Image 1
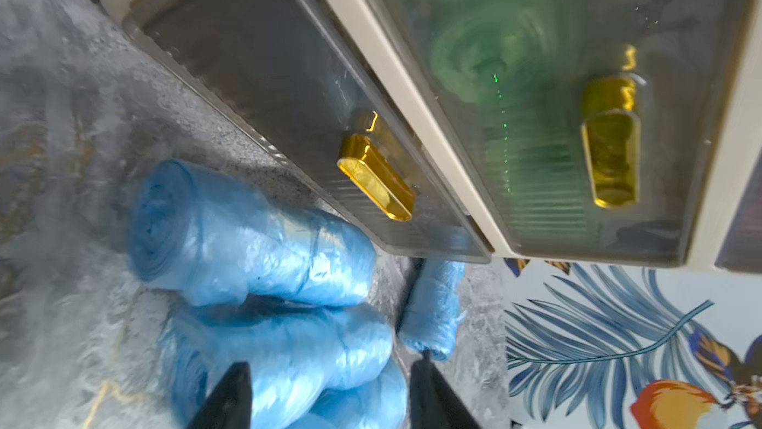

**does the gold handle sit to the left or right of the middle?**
right

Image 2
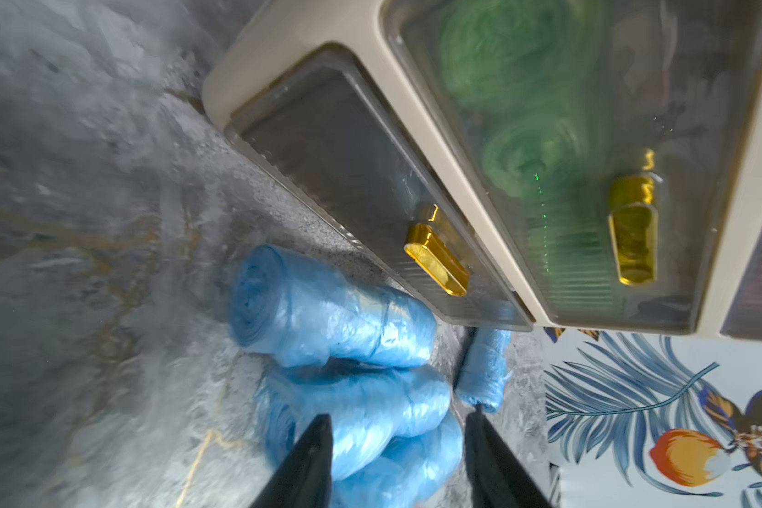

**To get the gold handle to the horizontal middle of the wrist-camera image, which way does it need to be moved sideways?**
left

